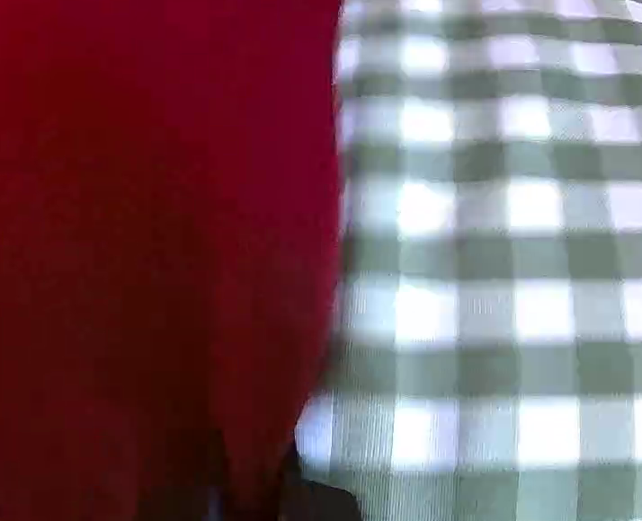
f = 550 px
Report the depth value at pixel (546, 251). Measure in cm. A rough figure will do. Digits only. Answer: 17
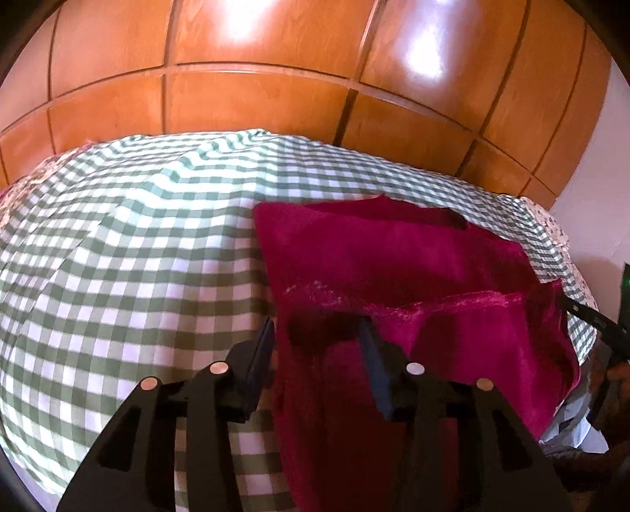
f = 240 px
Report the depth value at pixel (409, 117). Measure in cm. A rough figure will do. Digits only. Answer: 47
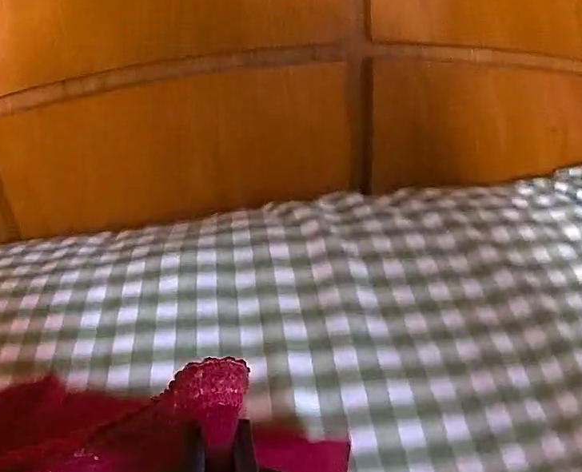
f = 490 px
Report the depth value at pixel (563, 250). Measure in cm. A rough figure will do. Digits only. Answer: 41
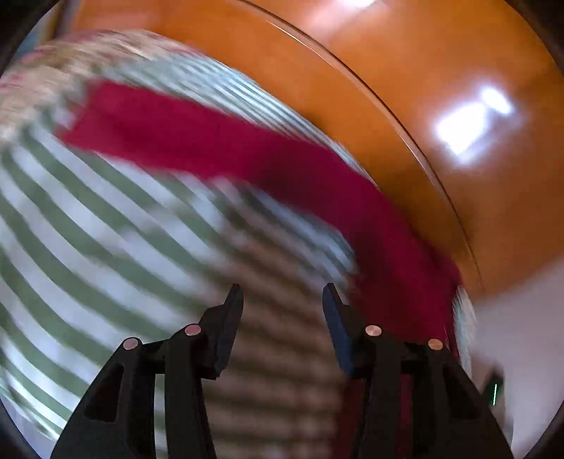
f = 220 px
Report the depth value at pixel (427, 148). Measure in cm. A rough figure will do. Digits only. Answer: 42
